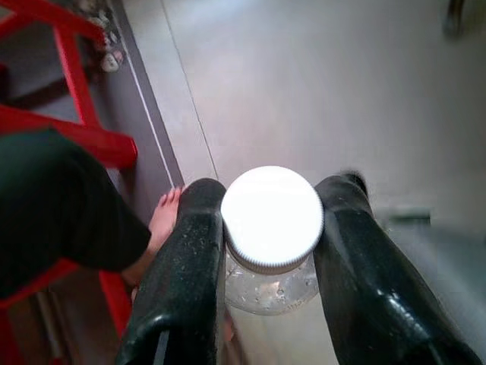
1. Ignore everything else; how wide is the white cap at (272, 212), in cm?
2.6 cm
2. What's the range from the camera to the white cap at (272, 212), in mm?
80 mm
